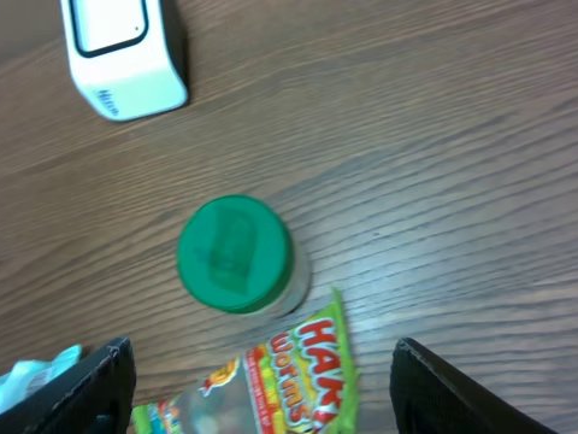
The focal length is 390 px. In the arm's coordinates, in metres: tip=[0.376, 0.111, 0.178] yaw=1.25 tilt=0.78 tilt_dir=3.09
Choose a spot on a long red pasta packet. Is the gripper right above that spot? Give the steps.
Long red pasta packet: pixel (281, 391)
Going straight down, the gripper lands at: (325, 348)
Error right in the picture ≈ -0.023 m
Error up in the picture ≈ -0.022 m
Picture right, in the arm's axes = (cos(yaw), sin(yaw)) = (cos(1.25), sin(1.25)) = (0.315, 0.949)
Picture up, in the arm's axes = (-sin(yaw), cos(yaw)) = (-0.949, 0.315)
Move = error right × picture right + error up × picture up = -0.023 × (0.315, 0.949) + (-0.022) × (-0.949, 0.315) = (0.014, -0.029) m
Goal = tip + move = (0.376, 0.111) + (0.014, -0.029) = (0.390, 0.082) m
Length of the move = √(0.014² + (-0.029)²) = 0.032 m
Lined up (within 0.02 m)? 0.032 ≥ 0.02, so no
